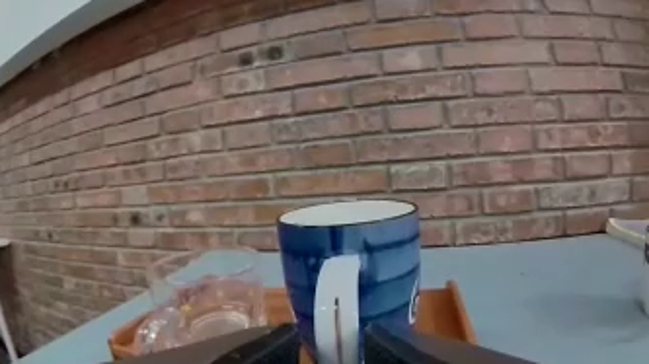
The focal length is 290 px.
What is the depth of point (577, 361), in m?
0.189
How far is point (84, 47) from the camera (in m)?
0.736
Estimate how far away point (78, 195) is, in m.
0.787
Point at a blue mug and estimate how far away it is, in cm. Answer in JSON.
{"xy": [345, 254], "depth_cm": 13.3}
